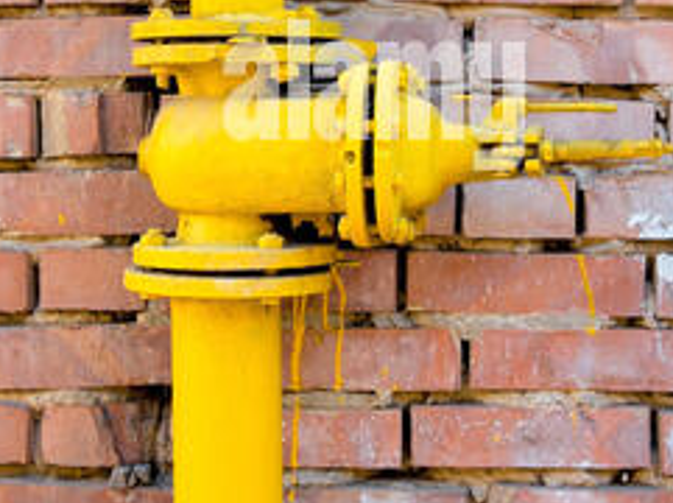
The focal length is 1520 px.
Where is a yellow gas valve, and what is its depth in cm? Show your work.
Location: (308, 152)
Endpoints: (141, 157), (666, 146)
Span in pixels = sqrt((666 - 141)^2 + (157 - 146)^2) = 525 px
Physical span: about 49.0 cm
Distance from the camera = focal length * physical span / span in pixels = 1520 * 49.0 / 525 = 141.9 cm
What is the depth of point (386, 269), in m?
1.581
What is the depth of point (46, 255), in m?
1.588
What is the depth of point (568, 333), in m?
1.582
